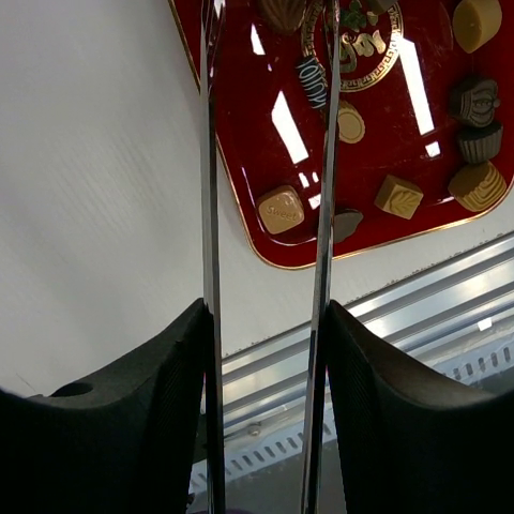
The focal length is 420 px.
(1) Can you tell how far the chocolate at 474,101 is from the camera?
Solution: Approx. 23.0 centimeters.
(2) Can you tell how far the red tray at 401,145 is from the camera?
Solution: Approx. 25.2 centimeters.
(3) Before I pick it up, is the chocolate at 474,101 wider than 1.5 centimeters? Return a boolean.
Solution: True
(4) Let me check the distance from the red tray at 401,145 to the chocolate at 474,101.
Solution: Approx. 4.5 centimeters.
